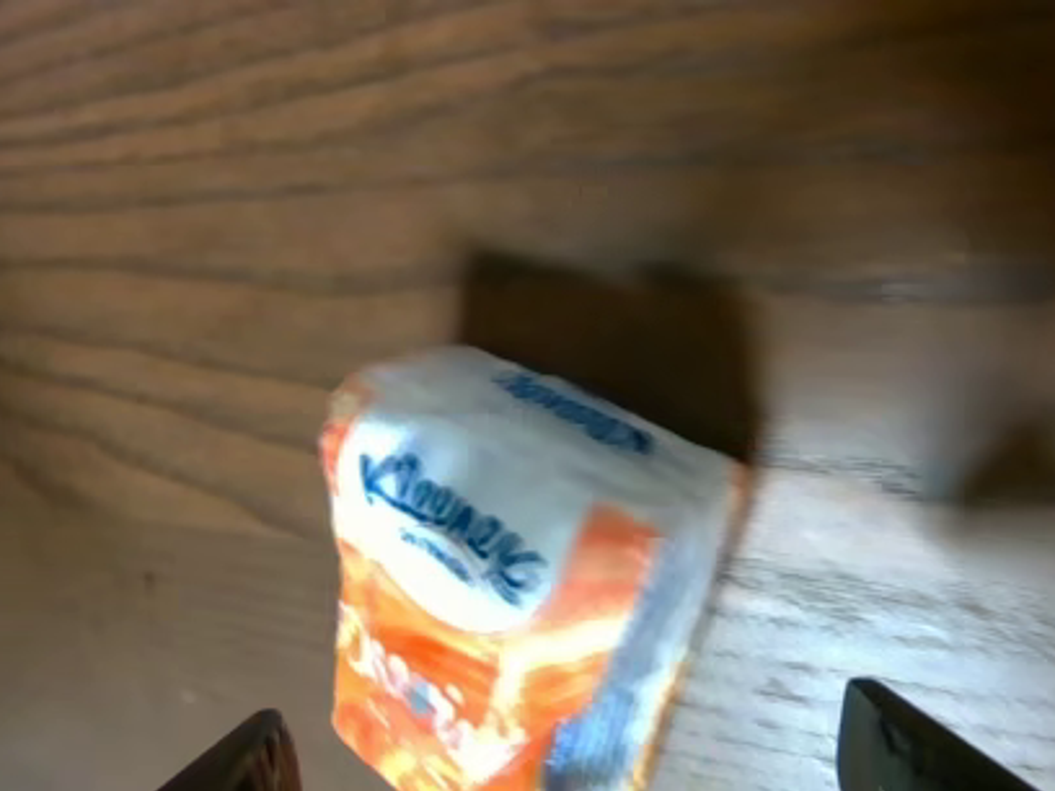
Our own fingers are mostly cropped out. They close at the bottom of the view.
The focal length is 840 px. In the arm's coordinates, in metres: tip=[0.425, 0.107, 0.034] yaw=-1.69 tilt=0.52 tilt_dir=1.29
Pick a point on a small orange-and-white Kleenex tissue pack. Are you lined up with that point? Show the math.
Small orange-and-white Kleenex tissue pack: pixel (536, 515)
Spot straight below the gripper: (596, 704)
Gap right in the picture: about -0.008 m
Gap up in the picture: about 0.024 m
Picture right, in the arm's axes = (cos(yaw), sin(yaw)) = (cos(-1.69), sin(-1.69)) = (-0.119, -0.993)
Picture up, in the arm's axes = (-sin(yaw), cos(yaw)) = (0.993, -0.119)
Move = gap right * picture right + gap up * picture up = -0.008 * (-0.119, -0.993) + 0.024 * (0.993, -0.119) = (0.025, 0.005) m
Target = tip + move = (0.425, 0.107) + (0.025, 0.005) = (0.450, 0.112) m
Length of the move = sqrt(0.025^2 + 0.005^2) = 0.025 m
Lined up (within 0.02 m)? 0.025 >= 0.02, so no
